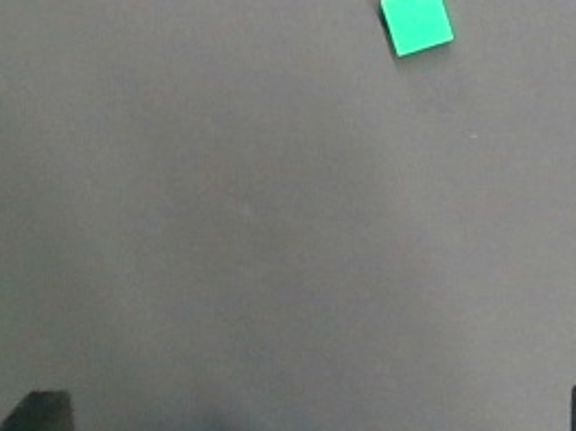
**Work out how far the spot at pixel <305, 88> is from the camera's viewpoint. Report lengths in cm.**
54.7 cm

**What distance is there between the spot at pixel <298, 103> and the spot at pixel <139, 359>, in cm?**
22.4 cm

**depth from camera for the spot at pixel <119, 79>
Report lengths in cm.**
56.8 cm

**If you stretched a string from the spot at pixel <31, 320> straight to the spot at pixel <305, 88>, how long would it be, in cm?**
26.5 cm

